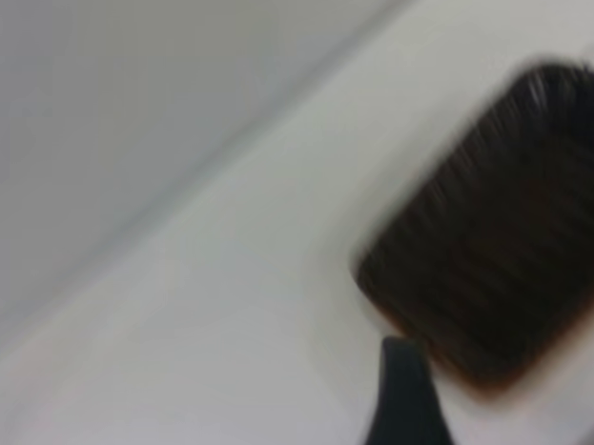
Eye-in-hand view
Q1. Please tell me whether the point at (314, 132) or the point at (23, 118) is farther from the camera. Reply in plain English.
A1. Probably the point at (314, 132).

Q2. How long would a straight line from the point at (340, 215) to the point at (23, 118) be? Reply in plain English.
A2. Straight line: 37.1 cm.

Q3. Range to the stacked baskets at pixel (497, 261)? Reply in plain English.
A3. 61.8 cm.

